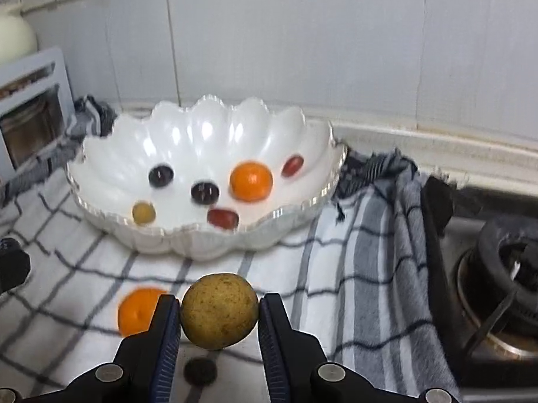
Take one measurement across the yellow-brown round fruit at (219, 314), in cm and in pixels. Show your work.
True span: about 2.6 cm
Edges: (219, 273), (219, 349)
Span in the image = 349 - 273 = 76 px
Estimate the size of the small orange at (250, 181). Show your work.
True span: about 4.3 cm
Edges: (229, 181), (272, 181)
Span in the image = 272 - 229 = 43 px
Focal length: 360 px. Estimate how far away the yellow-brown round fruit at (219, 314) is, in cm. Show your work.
Distance from the camera = focal length * true span / span in the image = 360 * 2.6 / 76 = 12.3 cm
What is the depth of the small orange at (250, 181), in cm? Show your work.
Distance from the camera = focal length * true span / span in the image = 360 * 4.3 / 43 = 36.0 cm
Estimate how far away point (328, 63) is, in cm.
42.0
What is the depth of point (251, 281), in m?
0.293
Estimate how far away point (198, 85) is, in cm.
49.4
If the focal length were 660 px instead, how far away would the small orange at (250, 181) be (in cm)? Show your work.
Distance from the camera = focal length * true span / span in the image = 660 * 4.3 / 43 = 66.0 cm
